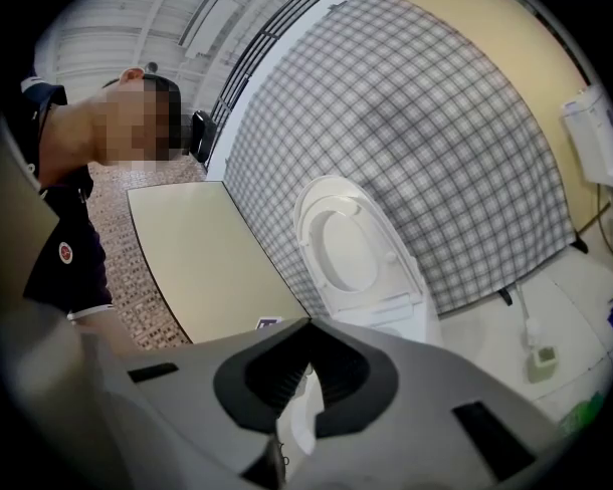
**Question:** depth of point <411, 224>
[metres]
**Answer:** Approximately 0.58 m.

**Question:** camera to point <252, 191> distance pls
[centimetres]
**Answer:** Approximately 111 cm.

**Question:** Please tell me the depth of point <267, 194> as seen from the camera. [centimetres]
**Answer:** Approximately 101 cm.

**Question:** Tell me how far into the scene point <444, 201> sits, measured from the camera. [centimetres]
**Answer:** Approximately 48 cm.

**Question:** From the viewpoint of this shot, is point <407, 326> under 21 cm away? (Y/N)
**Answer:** N.

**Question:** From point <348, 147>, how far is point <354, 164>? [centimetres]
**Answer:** Approximately 8 cm.

